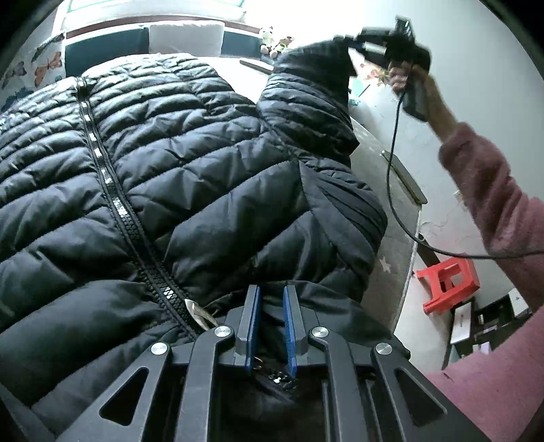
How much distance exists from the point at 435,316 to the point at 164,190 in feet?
6.625

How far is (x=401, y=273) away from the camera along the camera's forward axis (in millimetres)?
255

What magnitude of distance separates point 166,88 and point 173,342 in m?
0.285

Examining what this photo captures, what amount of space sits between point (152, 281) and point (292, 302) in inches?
3.21

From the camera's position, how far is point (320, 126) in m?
0.231

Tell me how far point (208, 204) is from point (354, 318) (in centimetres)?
12.1

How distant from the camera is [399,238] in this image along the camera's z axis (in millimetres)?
303

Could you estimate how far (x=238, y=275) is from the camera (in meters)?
0.127

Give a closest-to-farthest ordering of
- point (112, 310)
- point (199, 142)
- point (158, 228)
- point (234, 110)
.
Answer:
1. point (112, 310)
2. point (158, 228)
3. point (199, 142)
4. point (234, 110)

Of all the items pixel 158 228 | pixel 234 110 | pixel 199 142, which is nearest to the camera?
pixel 158 228

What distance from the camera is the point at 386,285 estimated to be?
231 mm

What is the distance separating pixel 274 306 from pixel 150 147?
160 mm

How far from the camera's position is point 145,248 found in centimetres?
11.4

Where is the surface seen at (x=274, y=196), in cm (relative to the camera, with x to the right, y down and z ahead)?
(0.2, -1.7, 15.0)

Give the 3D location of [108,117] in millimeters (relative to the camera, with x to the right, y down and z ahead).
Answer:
(-184, -123, 167)

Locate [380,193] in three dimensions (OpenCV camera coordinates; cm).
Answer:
(20.7, -5.6, 36.8)

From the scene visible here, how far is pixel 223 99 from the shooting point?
224mm

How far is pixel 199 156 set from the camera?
158 mm

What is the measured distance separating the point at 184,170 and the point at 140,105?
0.137m

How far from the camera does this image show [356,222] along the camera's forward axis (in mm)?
163

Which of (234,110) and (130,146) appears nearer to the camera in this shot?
(130,146)

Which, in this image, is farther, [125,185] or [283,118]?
[283,118]

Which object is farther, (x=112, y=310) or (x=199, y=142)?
(x=199, y=142)
